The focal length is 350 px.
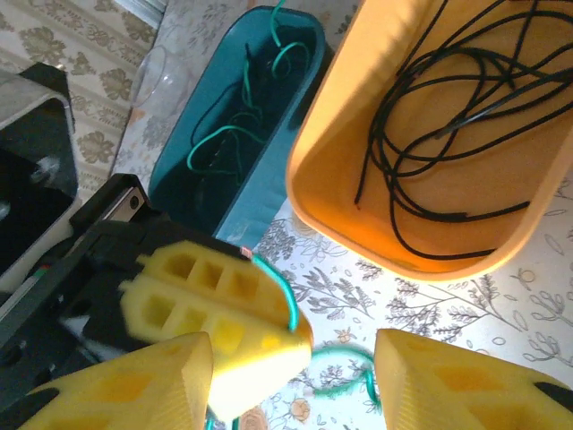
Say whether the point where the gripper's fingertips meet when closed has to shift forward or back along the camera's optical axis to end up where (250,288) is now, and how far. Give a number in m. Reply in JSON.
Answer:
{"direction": "forward", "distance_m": 0.033}

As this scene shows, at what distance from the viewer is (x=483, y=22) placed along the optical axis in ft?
0.83

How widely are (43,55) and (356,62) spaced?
643mm

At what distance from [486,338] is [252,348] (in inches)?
6.49

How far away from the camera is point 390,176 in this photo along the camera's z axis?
10.36 inches

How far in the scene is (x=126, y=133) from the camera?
66.6 cm

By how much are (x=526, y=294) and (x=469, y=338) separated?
0.04 m

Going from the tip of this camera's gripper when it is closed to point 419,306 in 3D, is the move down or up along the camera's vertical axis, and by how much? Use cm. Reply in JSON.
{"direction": "down", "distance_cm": 2.7}

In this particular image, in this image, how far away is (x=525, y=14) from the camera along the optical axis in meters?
0.23

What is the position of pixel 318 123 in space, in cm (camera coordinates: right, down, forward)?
(2.2, -6.8, 26.0)

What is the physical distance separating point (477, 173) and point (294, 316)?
177 mm

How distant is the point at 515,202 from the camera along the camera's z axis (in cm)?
21.2

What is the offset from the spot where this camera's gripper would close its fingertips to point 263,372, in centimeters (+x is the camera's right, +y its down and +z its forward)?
(-0.9, 1.5, 1.8)

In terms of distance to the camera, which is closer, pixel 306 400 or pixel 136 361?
pixel 136 361

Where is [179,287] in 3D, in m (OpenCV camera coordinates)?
(-0.037, 0.024, 0.118)

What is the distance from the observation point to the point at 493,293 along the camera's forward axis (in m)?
0.21

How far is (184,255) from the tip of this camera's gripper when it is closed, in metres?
0.06

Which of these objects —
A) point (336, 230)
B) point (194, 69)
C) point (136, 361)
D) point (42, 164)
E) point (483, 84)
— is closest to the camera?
point (136, 361)

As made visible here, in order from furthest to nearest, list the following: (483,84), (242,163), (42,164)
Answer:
(242,163) → (483,84) → (42,164)

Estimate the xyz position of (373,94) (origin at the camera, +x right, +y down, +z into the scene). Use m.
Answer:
(0.069, -0.098, 0.285)

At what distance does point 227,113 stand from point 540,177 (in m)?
0.32

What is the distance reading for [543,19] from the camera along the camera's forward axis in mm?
226

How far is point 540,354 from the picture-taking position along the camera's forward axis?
18.9cm

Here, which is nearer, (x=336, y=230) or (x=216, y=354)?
(x=216, y=354)

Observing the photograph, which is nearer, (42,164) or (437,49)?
(42,164)

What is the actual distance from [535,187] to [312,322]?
0.607ft

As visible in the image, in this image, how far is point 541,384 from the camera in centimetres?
6.2
